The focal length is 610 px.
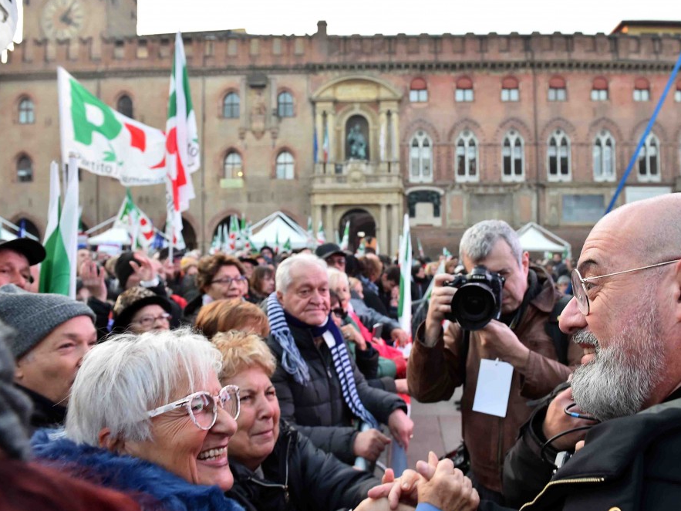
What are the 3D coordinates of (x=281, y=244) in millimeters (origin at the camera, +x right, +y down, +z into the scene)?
(-1952, -381, 20726)

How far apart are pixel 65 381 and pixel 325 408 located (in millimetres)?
1402

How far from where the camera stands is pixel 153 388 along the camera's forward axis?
75.7 inches

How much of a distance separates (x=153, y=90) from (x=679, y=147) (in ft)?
91.5

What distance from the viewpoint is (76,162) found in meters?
5.61

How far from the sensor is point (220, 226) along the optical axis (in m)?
32.3

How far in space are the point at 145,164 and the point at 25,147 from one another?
27617 mm

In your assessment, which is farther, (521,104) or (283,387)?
(521,104)

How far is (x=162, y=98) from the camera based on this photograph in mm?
32444

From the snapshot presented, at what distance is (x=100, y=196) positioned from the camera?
32254 millimetres

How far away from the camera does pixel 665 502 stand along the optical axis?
1.11 m

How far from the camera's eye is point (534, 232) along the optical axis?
23613mm

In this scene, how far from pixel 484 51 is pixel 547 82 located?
147 inches

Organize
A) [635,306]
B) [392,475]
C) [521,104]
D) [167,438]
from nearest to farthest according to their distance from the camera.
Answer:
[635,306], [167,438], [392,475], [521,104]

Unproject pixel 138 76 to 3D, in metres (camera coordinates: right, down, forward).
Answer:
(-10.58, -9.39, 32.61)

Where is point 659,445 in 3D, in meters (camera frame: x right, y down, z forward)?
(0.61, 0.37, 1.16)

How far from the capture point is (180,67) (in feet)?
29.5

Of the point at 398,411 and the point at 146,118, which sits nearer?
the point at 398,411

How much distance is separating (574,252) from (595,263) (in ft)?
106

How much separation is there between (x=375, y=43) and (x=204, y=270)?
2918 cm

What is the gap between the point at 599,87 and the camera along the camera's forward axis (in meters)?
31.8

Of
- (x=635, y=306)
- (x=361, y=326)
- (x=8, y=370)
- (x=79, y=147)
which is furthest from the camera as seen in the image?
(x=79, y=147)

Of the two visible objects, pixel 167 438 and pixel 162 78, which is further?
pixel 162 78
